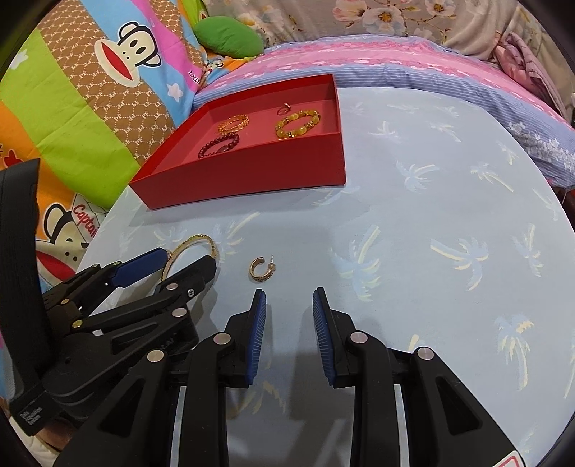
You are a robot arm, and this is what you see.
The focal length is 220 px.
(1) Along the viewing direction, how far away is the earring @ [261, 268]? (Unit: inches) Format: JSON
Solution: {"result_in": 6.3}
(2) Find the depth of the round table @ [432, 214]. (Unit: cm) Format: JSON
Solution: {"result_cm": 14.7}
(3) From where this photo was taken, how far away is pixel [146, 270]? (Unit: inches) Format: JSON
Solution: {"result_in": 6.3}
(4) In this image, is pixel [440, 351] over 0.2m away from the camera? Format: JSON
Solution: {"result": false}
